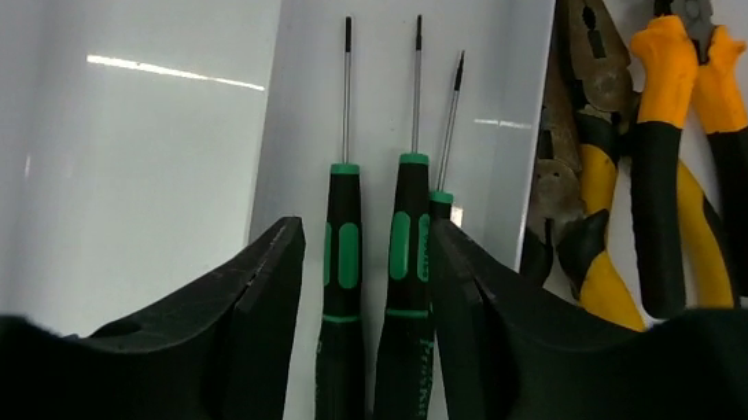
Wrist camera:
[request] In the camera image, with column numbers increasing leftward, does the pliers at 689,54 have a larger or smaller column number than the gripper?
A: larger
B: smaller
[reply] B
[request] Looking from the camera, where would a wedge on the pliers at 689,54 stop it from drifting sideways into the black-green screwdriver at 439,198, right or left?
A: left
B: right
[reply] A
